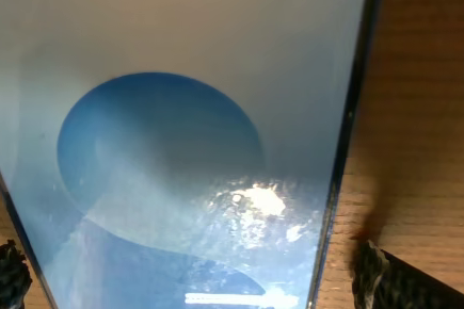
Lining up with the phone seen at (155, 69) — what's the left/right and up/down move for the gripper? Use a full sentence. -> Getting the TCP in line with the phone seen at (155, 69) takes 0.7 centimetres to the left and 5.5 centimetres up.
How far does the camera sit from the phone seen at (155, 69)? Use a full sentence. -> Seen from the camera, the phone seen at (155, 69) lies at a depth of 7.0 centimetres.
